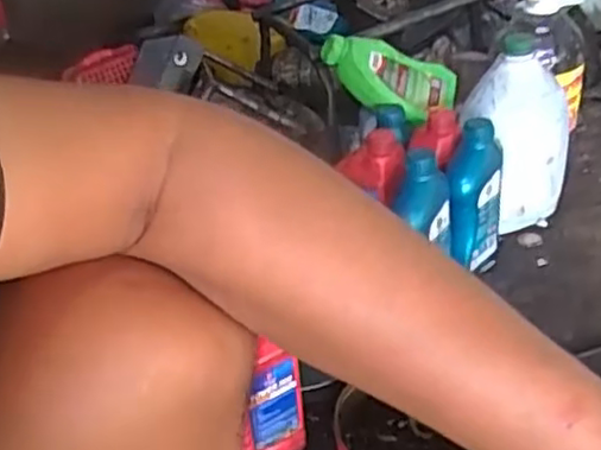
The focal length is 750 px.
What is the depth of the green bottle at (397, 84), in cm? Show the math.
Endpoints: (320, 50), (455, 105)
Physical span ≈ 23.4 cm
Apparent span = √((455 - 320)² + (105 - 50)²) = 146 px
Distance from the camera = focal length × physical span / apparent span = 750 × 23.4 / 146 = 120.2 cm
